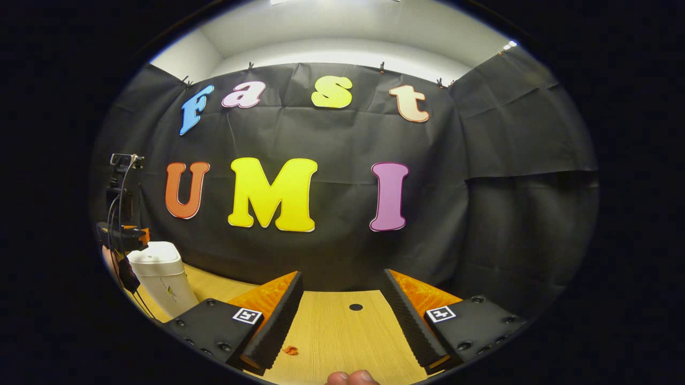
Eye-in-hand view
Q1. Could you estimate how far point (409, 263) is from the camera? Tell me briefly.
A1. Roughly 63.4 centimetres.

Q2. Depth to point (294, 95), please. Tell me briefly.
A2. Roughly 65.6 centimetres from the viewpoint.

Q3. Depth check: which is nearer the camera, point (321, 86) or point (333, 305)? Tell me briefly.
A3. Point (333, 305), it seems.

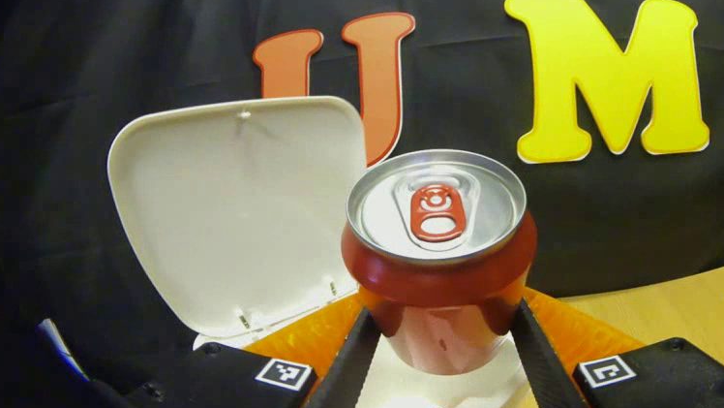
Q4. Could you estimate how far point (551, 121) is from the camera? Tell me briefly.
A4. Roughly 33.9 centimetres.

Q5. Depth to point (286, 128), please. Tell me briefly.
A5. Roughly 18.2 centimetres from the viewpoint.

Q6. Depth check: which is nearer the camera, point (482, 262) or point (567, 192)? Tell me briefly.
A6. Point (482, 262), it seems.

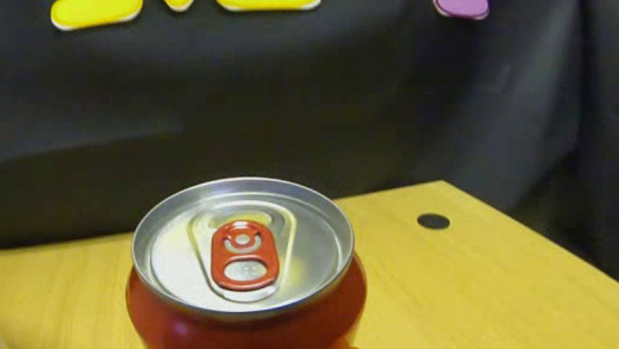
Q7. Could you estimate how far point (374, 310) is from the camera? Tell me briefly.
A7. Roughly 35.8 centimetres.

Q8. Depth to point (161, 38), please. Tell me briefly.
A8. Roughly 39.9 centimetres from the viewpoint.

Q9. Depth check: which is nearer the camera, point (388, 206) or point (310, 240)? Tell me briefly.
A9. Point (310, 240), it seems.

